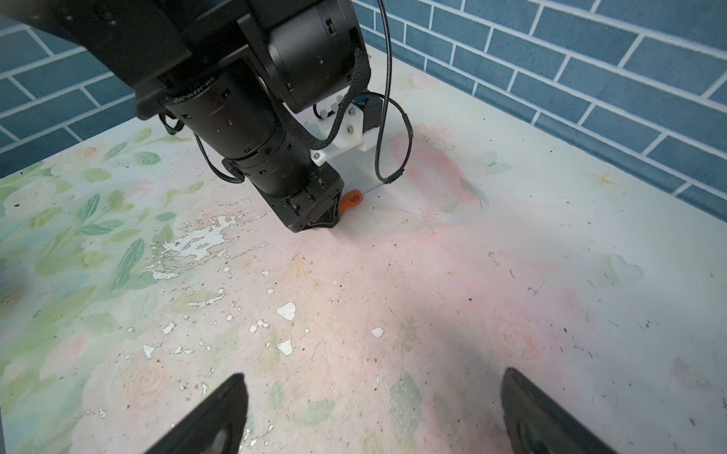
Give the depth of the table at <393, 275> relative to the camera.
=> 29.8 cm
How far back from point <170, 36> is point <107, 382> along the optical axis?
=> 12.5 cm
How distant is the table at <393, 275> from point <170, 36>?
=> 25.3 cm
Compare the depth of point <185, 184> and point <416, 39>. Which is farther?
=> point <416, 39>
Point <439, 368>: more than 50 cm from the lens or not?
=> no
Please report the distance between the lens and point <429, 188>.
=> 36.6 cm
